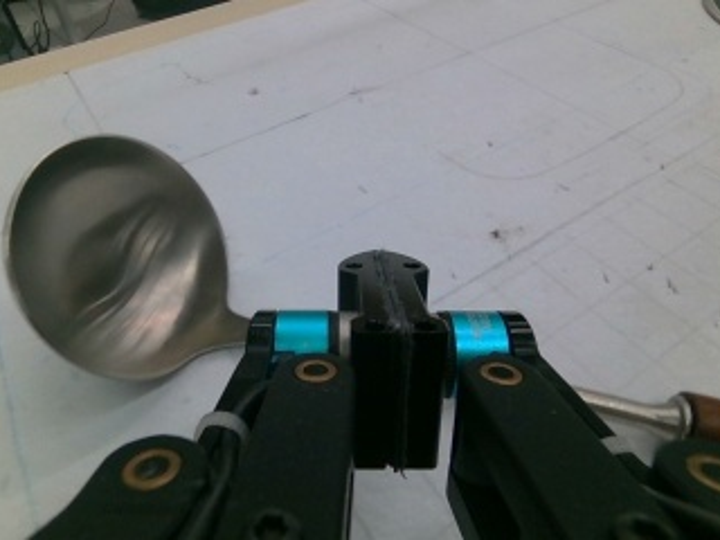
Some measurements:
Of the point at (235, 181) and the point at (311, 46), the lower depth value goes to the point at (235, 181).
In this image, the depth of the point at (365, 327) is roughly 7.8cm.
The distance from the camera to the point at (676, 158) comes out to 21.7cm.
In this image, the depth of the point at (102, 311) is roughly 13.0cm.
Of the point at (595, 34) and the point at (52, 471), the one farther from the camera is the point at (595, 34).
